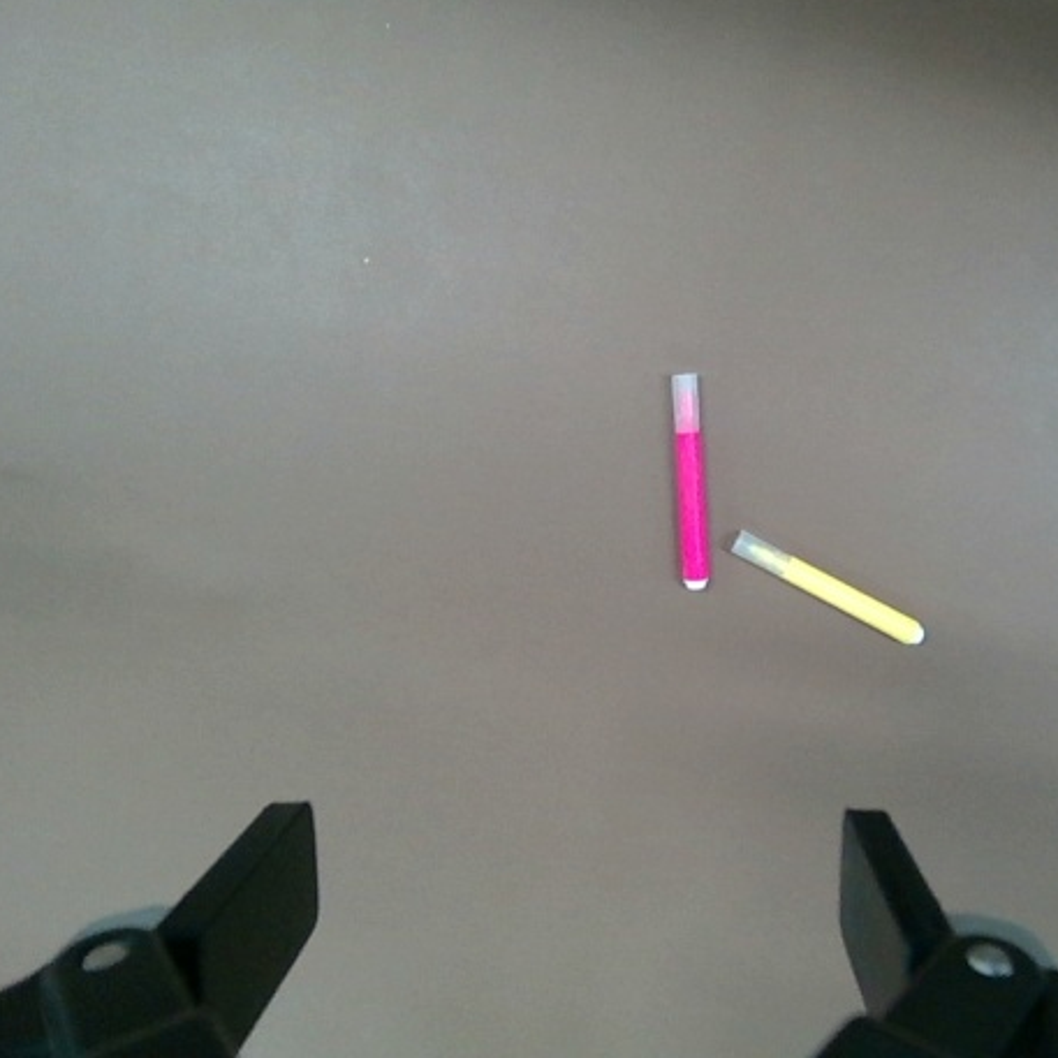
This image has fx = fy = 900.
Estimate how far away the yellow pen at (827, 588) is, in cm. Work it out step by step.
Real span ≈ 13.6 cm
Edge pixels: (735, 539), (923, 640)
Apparent span = √((923 − 735)² + (640 − 539)²) = 213 px
Distance = focal length × real span ÷ apparent span = 900 × 13.6 ÷ 213 = 57.5 cm
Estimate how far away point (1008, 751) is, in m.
0.578
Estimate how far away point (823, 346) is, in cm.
54.8
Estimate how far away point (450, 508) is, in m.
0.559
